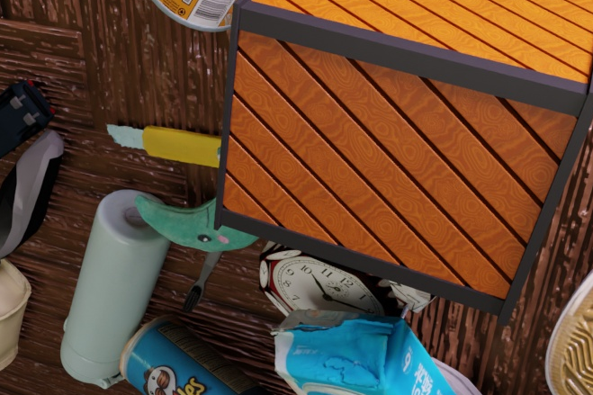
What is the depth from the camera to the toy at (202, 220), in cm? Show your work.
Edges: (135, 196), (257, 239)
True size across the view ~ 9.8 cm
Size in the image = sqrt((257 - 135)**2 + (239 - 196)**2) = 129 px
Focal length ~ 830 px
Distance = focal length * true size / size in the image = 830 * 9.8 / 129 = 63.1 cm
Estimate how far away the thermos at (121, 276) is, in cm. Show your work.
Edges: (143, 192), (89, 383)
True size across the view ~ 17.5 cm
Size in the image = sqrt((143 - 89)**2 + (383 - 192)**2) = 198 px
Distance = focal length * true size / size in the image = 830 * 17.5 / 198 = 73.4 cm
